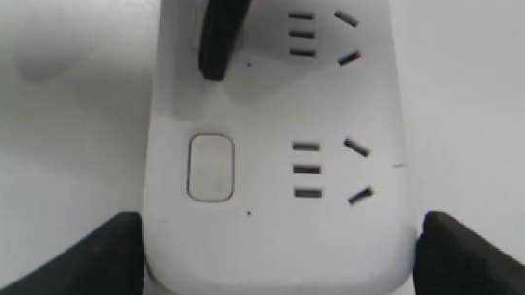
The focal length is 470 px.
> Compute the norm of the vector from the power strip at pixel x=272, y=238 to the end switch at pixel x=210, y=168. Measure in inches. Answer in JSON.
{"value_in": 0.9}
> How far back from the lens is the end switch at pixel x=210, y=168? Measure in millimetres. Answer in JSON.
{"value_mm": 116}
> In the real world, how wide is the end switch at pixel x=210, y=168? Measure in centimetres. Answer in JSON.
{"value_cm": 1.1}
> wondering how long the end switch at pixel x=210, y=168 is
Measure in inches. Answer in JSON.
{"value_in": 0.7}
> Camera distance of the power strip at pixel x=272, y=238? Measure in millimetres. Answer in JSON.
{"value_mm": 112}
